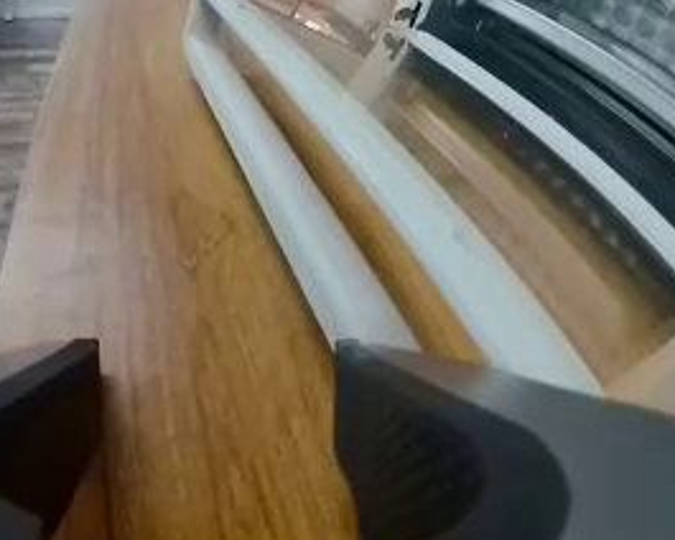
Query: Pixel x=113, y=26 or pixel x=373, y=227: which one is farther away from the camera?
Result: Pixel x=113, y=26.
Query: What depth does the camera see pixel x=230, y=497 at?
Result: About 4.1 inches.
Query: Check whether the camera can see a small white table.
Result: No.
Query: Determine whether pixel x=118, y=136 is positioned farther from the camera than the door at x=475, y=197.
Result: No.
